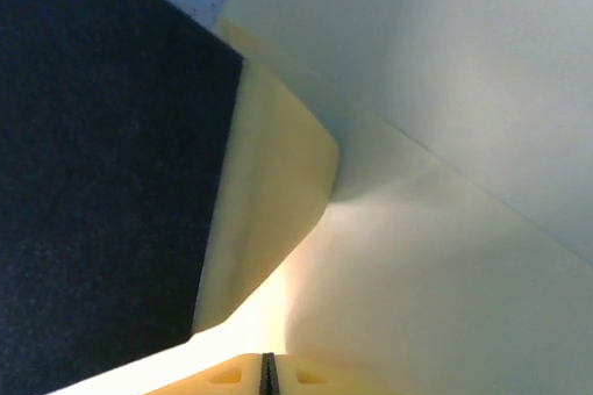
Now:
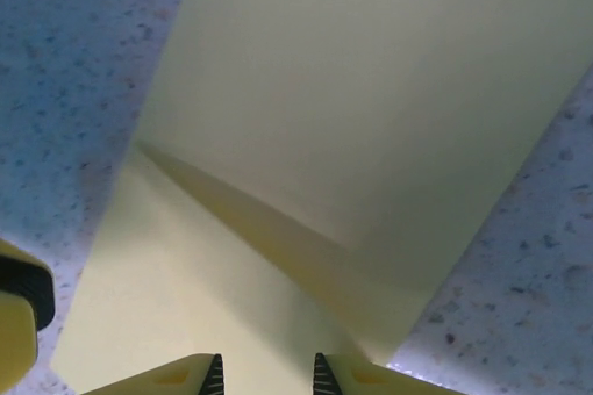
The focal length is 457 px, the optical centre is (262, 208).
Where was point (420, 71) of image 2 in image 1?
out of view
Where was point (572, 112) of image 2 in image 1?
out of view
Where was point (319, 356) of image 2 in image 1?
on the gripper
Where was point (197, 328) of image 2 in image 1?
[326, 283]
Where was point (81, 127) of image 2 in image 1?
out of view
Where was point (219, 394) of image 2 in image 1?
on the gripper
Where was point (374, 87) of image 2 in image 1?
out of view
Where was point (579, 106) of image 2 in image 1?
out of view
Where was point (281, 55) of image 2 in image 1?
out of view
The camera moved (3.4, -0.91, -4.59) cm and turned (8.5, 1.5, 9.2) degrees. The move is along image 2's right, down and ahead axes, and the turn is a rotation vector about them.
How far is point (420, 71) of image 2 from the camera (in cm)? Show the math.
Match in image 1: out of view, so can't triangulate
Estimated depth: about 10.2 cm
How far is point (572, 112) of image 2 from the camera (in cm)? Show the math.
Match in image 1: out of view, so can't triangulate
Estimated depth: about 9.1 cm
